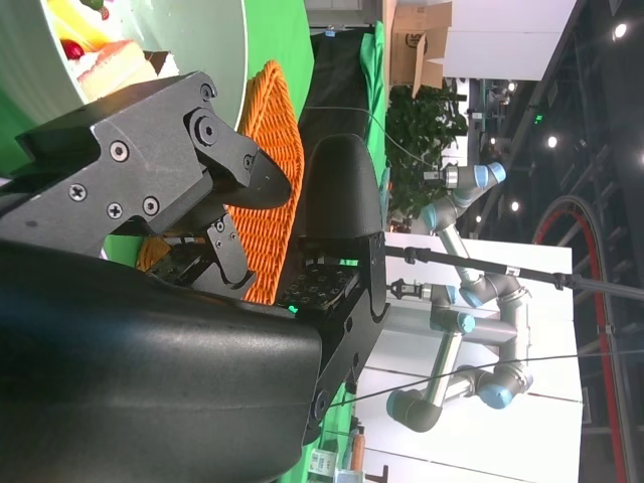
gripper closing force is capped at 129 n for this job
Prompt: Distance from camera to the point @ x=196, y=38: does it exceed 60 centimetres? (yes/no)
Response: No.

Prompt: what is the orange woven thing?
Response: it looks like a wicker basket.

Prompt: Point x=521, y=230 vs point x=442, y=130, which is nearer the lens?
Response: Point x=442, y=130.

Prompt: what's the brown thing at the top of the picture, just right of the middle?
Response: it's an open cardboard box.

Prompt: What's the camera depth reading for point x=309, y=467? Round it. Say it as you would aloud.
Response: Eighty-one centimetres.

Prompt: How far is point x=568, y=59 from where the picture was taken? Round it. Say it as you would aloud.
Response: Four hundred thirty centimetres.

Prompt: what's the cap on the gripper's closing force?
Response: 129 n

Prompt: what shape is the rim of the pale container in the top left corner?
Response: rounded, like a circle

